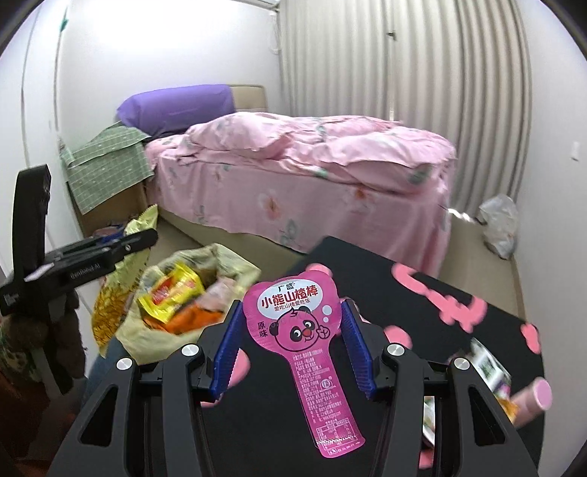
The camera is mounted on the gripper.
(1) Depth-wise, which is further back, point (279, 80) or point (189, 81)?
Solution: Point (279, 80).
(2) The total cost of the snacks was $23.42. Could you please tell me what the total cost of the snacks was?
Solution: The total cost of the snacks was $23.42.
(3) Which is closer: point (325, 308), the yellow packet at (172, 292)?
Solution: Point (325, 308).
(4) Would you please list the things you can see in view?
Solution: I can see black grippers, a pink package, a bag of snack packets, a dark table with a pink pattern, a bed with pink bedding, a purple pillow, curtains and a clear plastic bag.
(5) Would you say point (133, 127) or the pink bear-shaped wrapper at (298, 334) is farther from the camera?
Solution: Point (133, 127).
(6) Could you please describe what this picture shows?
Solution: A black gripper holds a pink package with a cartoon face over a dark table with snack packets on it, while another gripper is at the left and a bed with pink bedding stands in the background.
